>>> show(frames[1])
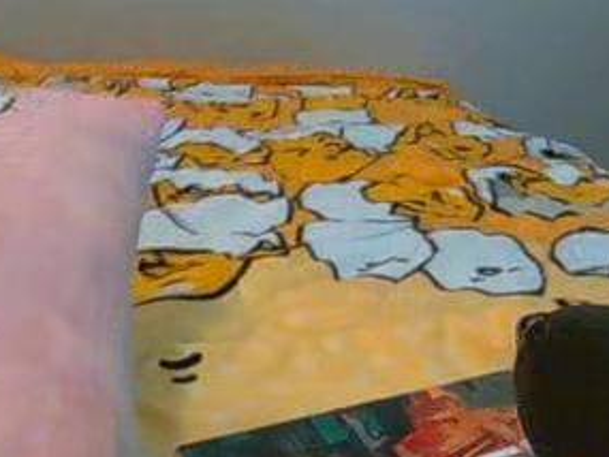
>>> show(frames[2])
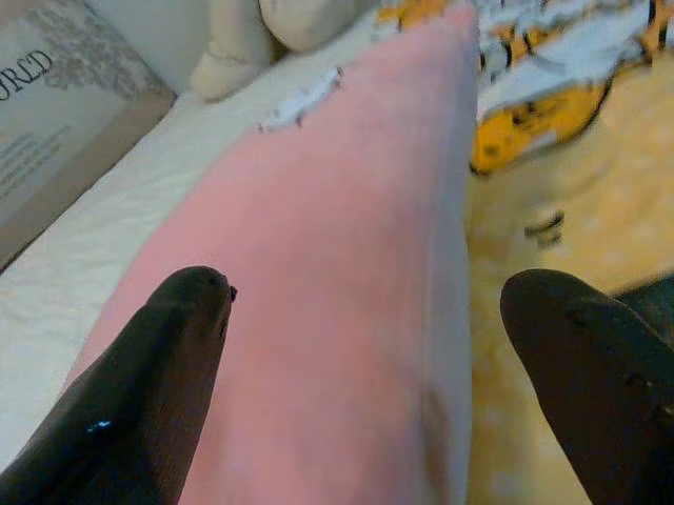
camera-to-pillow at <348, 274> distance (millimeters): 168
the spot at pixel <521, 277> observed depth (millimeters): 97
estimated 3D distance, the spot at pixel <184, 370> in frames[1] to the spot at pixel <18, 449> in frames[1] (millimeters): 247
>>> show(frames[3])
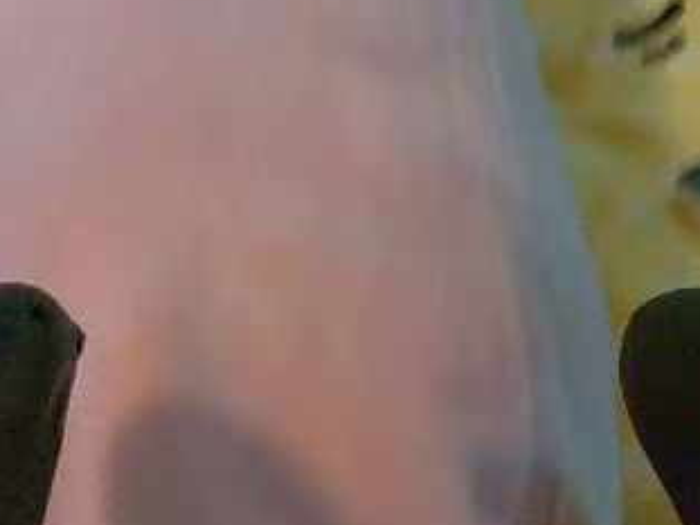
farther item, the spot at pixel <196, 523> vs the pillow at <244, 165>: pillow at <244, 165>
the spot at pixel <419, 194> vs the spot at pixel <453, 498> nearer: spot at pixel <453, 498>
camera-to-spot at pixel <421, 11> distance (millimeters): 178
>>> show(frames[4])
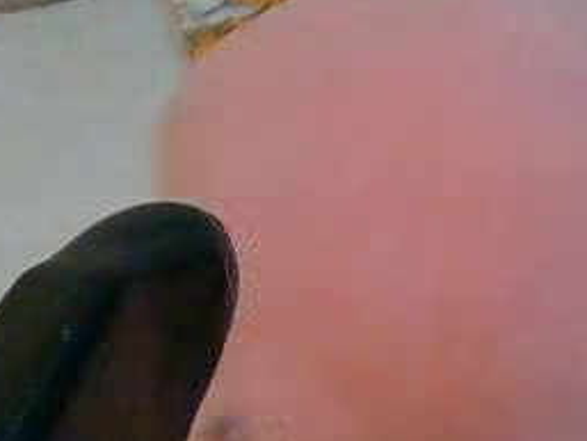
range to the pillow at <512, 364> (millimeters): 216
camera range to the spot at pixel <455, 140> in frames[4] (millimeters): 275
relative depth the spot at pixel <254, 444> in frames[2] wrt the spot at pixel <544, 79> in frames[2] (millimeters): -299
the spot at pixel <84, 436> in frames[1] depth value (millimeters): 238
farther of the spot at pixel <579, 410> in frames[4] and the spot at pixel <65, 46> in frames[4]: spot at pixel <65, 46> in frames[4]
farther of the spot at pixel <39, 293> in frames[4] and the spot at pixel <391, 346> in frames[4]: spot at pixel <391, 346> in frames[4]
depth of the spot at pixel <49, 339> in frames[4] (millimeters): 74
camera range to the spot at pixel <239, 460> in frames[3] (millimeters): 111
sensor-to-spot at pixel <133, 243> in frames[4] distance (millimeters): 91
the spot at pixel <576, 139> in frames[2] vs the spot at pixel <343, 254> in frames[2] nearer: spot at pixel <343, 254> in frames[2]
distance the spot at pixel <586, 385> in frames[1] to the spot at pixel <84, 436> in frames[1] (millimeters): 176
